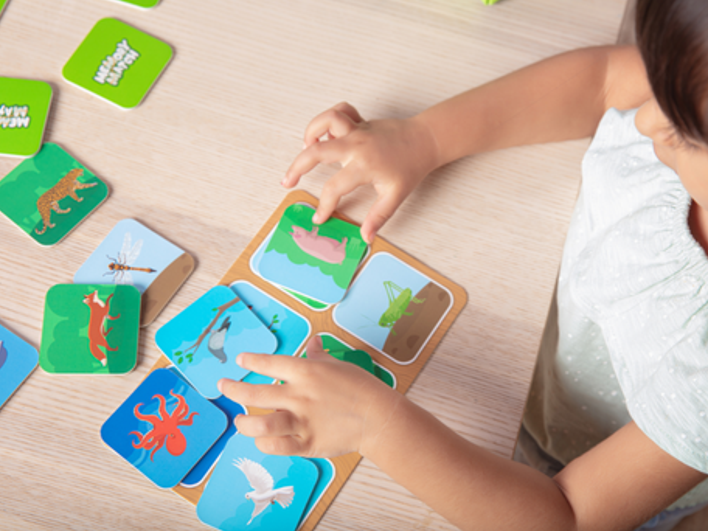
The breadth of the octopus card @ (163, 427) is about 64 mm.
